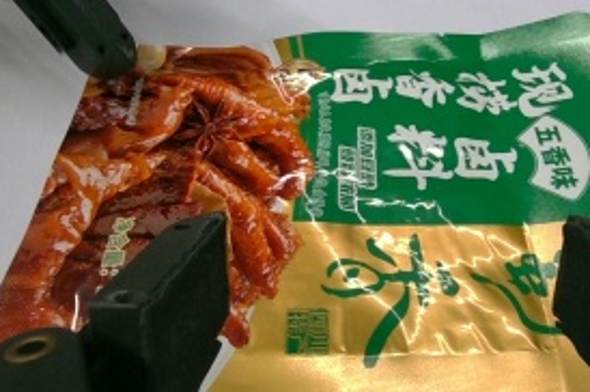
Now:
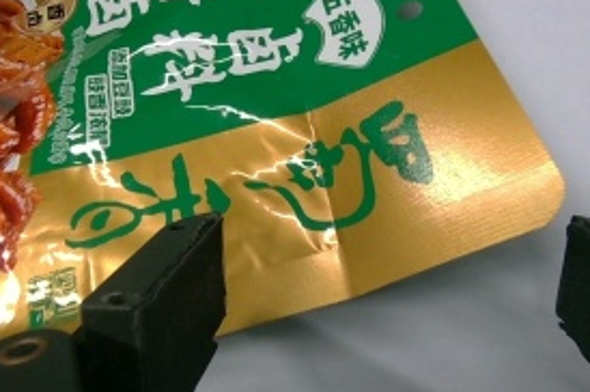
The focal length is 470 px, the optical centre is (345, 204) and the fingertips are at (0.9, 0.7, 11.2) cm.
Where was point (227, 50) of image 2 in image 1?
[453, 153]
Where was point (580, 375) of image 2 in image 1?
out of view
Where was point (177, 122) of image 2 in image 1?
[413, 205]
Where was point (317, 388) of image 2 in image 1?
out of view
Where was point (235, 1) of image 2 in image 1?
[460, 110]
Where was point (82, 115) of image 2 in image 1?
[335, 178]
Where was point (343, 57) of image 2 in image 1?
[555, 186]
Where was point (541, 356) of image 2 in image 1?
out of view
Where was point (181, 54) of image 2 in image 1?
[417, 147]
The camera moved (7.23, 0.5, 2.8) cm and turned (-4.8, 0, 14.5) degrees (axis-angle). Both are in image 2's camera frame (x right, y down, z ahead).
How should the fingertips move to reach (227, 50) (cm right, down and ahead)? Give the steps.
Match in image 1: (453, 153)
Lens distortion: small
With the camera's turn undone = (453, 153) rotated by (4.8, 0, -14.5) degrees = (433, 87)
Disparity in x = 433 - 227 = 206 px
Pixels from centre = 433 - 345 = 88 px
Depth = (focal length * move right - pixels from centre * move ahead) / disparity = (470 * 7.23 - 88 * 2.8) / 206 = (3398.1 - 246.4) / 206 = 3151.7 / 206 = 15.3 cm
Right of the camera = (x - centre x) * depth / focal length = (227 - 345) * 15.3 / 470 = -3.8 cm
Down from the camera = (y - centre y) * depth / focal length = (50 - 204) * 15.3 / 470 = -5.0 cm
From the fingertips = (right, down, depth) - fingertips = (-3.8, -5.0, 15.3) - (0.9, 0.7, 11.2) = (-4.7, -5.7, 4.1) cm
If I closed now, would that point be between the fingertips? no
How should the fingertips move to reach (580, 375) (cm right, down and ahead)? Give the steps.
Match in image 1: out of view, so can't triangulate
Depth: about 10.5 cm
Right of the camera = (x - centre x) * depth / focal length = (580 - 345) * 10.5 / 470 = 5.2 cm
Down from the camera = (y - centre y) * depth / focal length = (375 - 204) * 10.5 / 470 = 3.8 cm
From the fingertips = (right, down, depth) - fingertips = (5.2, 3.8, 10.5) - (0.9, 0.7, 11.2) = (4.3, 3.1, -0.7) cm
If I closed now, would that point be between the fingertips? no
